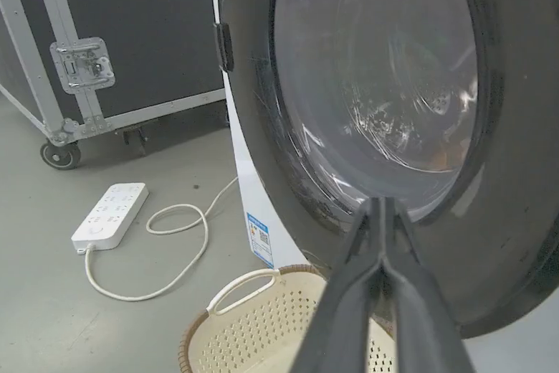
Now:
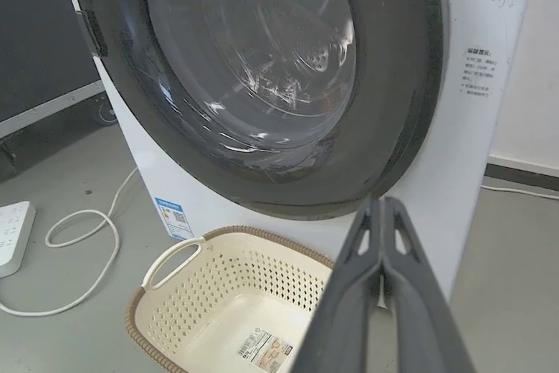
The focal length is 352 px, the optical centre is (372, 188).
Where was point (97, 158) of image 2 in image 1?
[212, 156]
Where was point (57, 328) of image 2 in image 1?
[128, 317]
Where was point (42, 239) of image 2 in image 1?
[145, 222]
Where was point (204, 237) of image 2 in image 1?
[280, 270]
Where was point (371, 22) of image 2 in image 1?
[537, 84]
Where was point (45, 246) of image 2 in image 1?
[145, 230]
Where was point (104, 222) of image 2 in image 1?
[199, 220]
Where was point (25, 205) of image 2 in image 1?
[141, 186]
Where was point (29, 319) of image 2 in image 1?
[109, 299]
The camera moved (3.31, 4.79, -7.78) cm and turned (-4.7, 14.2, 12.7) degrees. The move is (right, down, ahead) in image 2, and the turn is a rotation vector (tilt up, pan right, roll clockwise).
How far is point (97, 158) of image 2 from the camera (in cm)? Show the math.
Same point in image 1: (212, 156)
Lens distortion: too large to triangulate
Estimated depth ≈ 108.1 cm
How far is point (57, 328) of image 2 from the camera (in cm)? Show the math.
Same point in image 1: (128, 317)
Lens distortion: too large to triangulate
Estimated depth ≈ 61.9 cm
